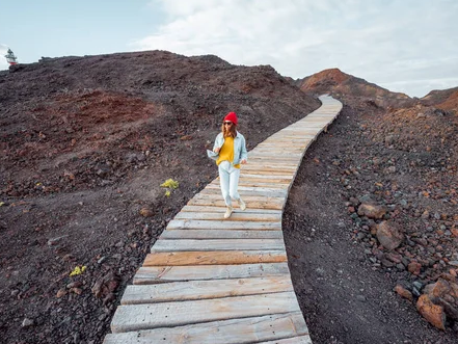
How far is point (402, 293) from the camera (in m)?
3.826
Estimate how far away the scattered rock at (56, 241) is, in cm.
444.5
